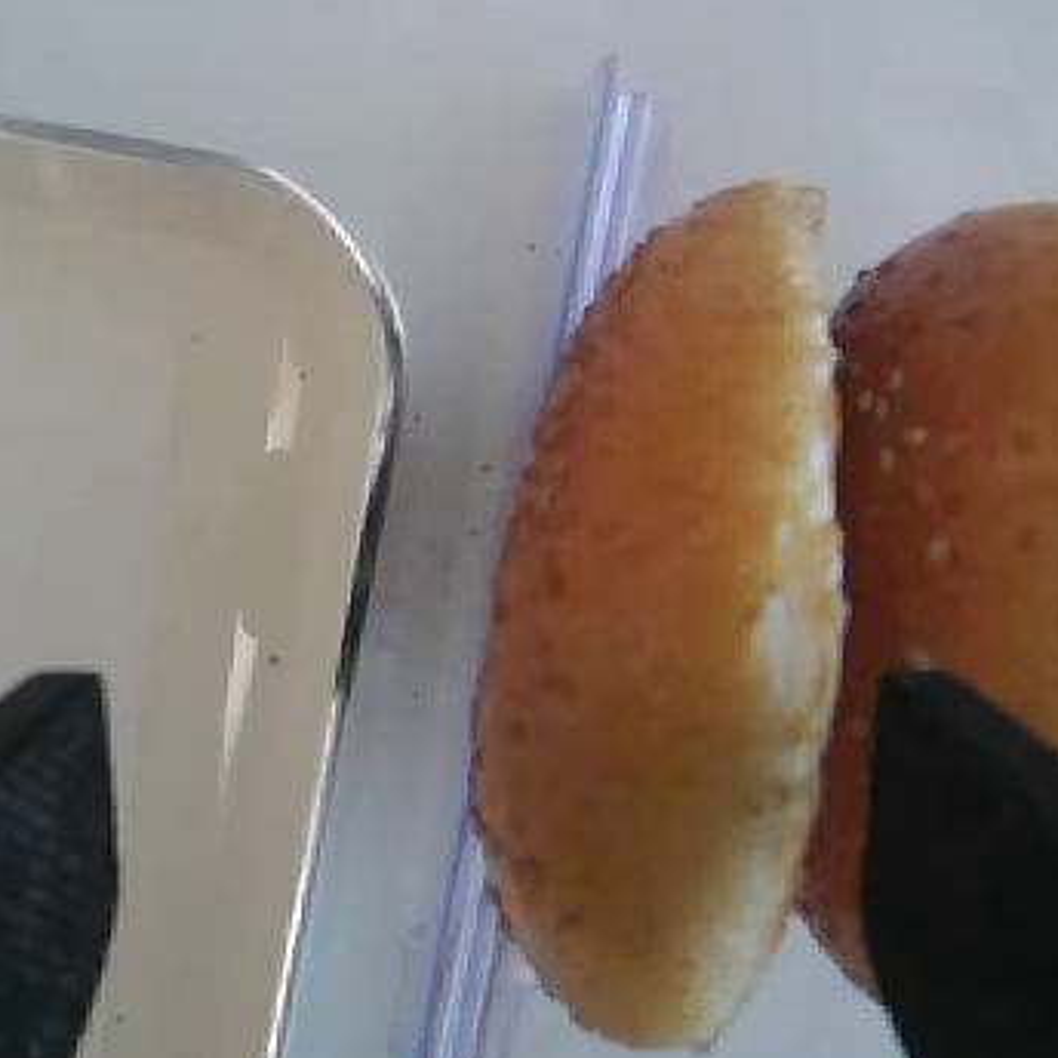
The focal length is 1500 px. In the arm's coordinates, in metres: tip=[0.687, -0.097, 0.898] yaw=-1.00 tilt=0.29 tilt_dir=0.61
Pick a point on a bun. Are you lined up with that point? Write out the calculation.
Bun: at (665, 604)
Spot straight below the gripper: (490, 703)
Gap right in the picture ≈ 0.016 m
Gap up in the picture ≈ 0.011 m
Picture right, in the arm's axes = (cos(yaw), sin(yaw)) = (cos(-1.00), sin(-1.00)) = (0.540, -0.841)
Picture up, in the arm's axes = (-sin(yaw), cos(yaw)) = (0.841, 0.540)
Move = gap right · picture right + gap up · picture up = 0.016 · (0.540, -0.841) + 0.011 · (0.841, 0.540) = (0.018, -0.008) m
Target = tip + move = (0.687, -0.097) + (0.018, -0.008) = (0.705, -0.105) m
Distance to move = √(0.018² + (-0.008)²) = 0.01970 m
Lined up (within 0.02 m)? 0.01970 < 0.02, so yes
